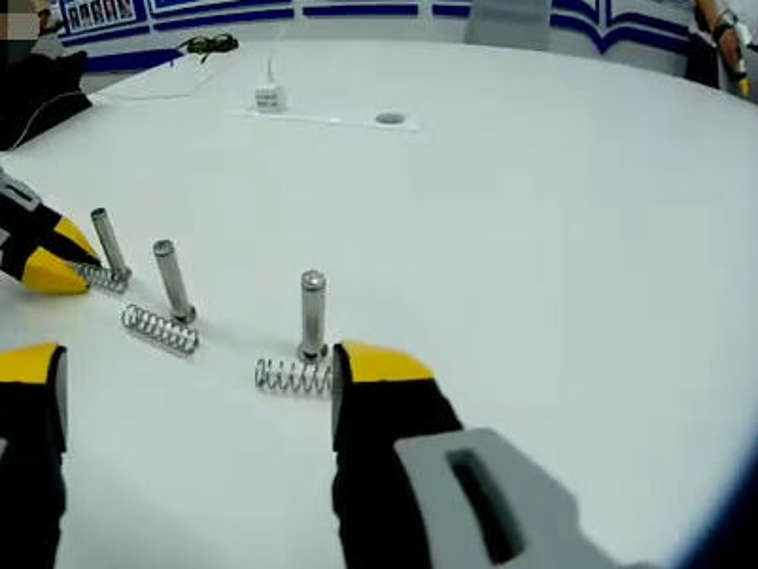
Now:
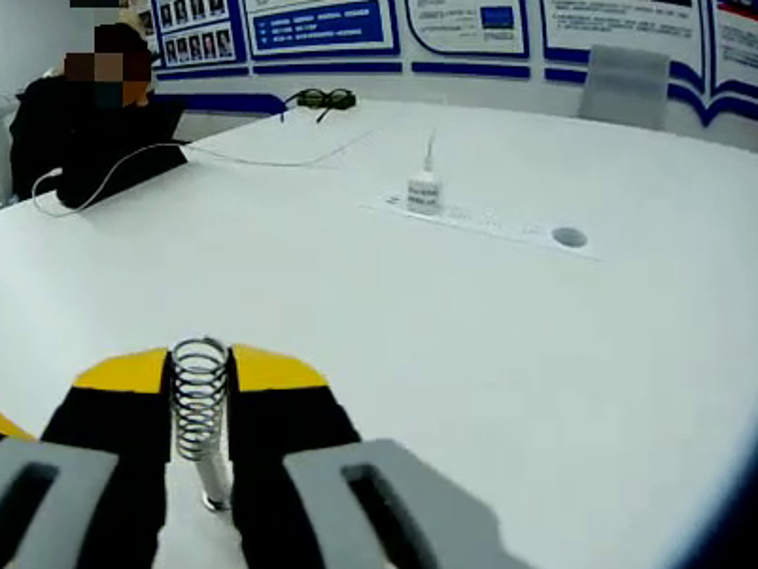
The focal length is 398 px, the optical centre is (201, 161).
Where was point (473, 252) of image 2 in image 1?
[303, 132]
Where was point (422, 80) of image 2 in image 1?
[313, 23]
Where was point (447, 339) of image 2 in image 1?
[271, 179]
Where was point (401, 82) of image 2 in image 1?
[293, 26]
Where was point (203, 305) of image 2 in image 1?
[106, 184]
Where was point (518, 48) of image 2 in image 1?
out of view
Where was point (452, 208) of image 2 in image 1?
[294, 109]
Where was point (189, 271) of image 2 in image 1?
[97, 168]
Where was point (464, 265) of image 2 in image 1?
[293, 140]
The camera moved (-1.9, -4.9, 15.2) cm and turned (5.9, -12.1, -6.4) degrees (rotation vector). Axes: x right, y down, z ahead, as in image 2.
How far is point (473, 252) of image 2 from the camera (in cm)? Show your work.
Same point in image 1: (303, 132)
Lens distortion: too large to triangulate
Depth ≈ 28.7 cm
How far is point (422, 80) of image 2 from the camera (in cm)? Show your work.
Same point in image 1: (313, 23)
Lens distortion: too large to triangulate
Depth ≈ 194.0 cm
